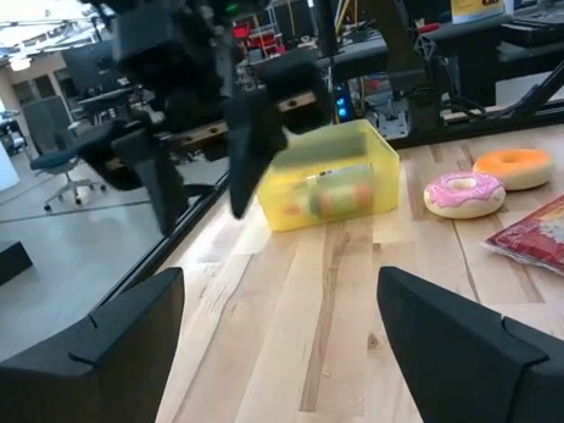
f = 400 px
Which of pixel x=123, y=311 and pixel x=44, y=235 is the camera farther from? pixel x=44, y=235
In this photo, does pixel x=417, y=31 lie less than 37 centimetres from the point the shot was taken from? no
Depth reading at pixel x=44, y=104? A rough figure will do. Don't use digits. four hundred eleven centimetres
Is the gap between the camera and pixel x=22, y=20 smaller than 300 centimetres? no
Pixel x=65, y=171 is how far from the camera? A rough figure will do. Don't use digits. four hundred twenty-six centimetres
